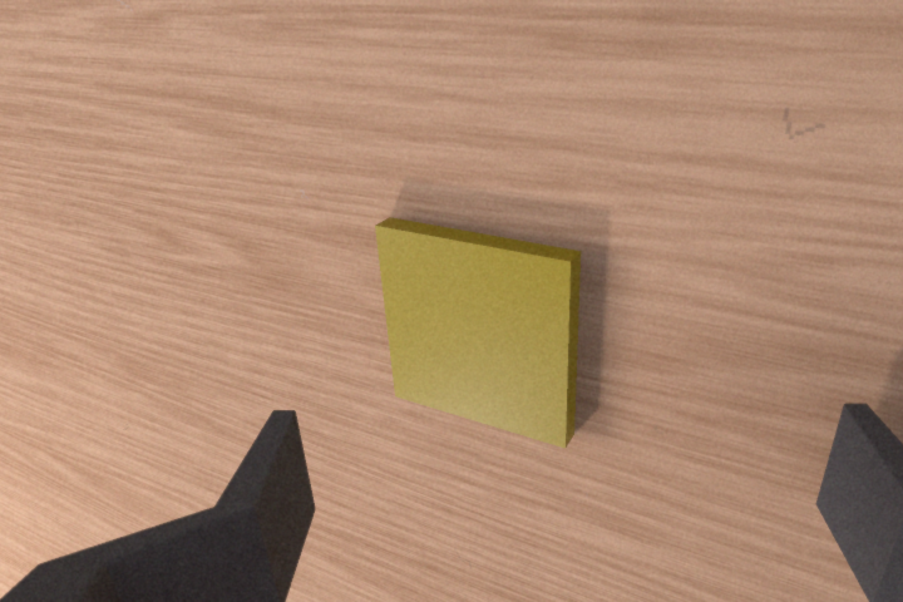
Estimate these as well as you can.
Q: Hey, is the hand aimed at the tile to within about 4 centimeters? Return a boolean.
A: true
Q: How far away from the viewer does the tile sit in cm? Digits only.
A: 14.6
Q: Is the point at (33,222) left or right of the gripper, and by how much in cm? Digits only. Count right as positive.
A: -16.4
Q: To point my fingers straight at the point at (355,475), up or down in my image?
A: down
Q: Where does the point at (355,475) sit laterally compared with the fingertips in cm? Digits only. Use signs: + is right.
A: -5.5
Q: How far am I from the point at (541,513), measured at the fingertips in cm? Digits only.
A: 5.5
